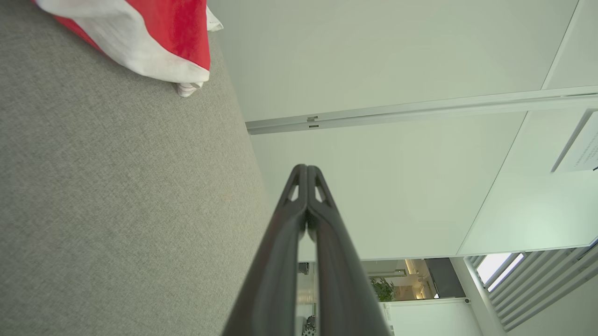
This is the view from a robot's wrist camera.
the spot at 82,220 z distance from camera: 0.140 metres
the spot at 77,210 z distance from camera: 0.138 metres
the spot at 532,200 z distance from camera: 0.981 metres
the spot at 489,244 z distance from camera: 1.203 metres
